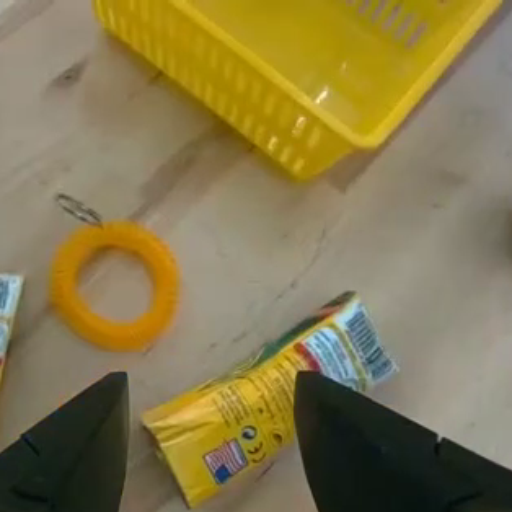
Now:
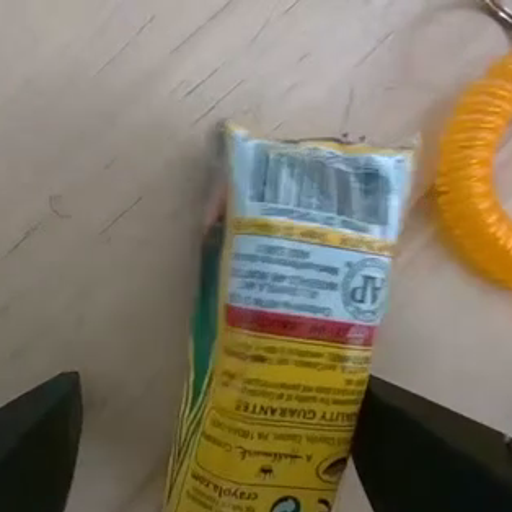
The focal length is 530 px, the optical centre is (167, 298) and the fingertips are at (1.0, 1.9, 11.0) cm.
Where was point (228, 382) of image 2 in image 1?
out of view
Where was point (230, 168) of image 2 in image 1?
out of view
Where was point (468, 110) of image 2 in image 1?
[60, 256]
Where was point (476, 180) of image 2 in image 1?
[64, 288]
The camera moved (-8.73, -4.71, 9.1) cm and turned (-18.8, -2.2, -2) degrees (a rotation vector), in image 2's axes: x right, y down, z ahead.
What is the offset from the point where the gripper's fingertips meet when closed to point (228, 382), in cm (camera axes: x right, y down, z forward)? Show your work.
Same point in image 1: out of view, so can't triangulate
Depth ≈ 8.7 cm
Right of the camera = (x − centre x) × depth / focal length = (228 − 167) × 8.7 / 530 = 1.0 cm
Down from the camera = (y − centre y) × depth / focal length = (382 − 298) × 8.7 / 530 = 1.4 cm
Offset = (right, down, depth) − fingertips = (1.0, 1.4, 8.7) − (1.0, 1.9, 11.0) = (0.0, -0.5, -2.3) cm
Between the fingers? maybe
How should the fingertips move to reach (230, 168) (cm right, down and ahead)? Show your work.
Same point in image 1: out of view, so can't triangulate
Depth ≈ 8.9 cm
Right of the camera = (x − centre x) × depth / focal length = (230 − 167) × 8.9 / 530 = 1.1 cm
Down from the camera = (y − centre y) × depth / focal length = (168 − 298) × 8.9 / 530 = -2.2 cm
Offset = (right, down, depth) − fingertips = (1.1, -2.2, 8.9) − (1.0, 1.9, 11.0) = (0.1, -4.1, -2.1) cm
Between the fingers? no
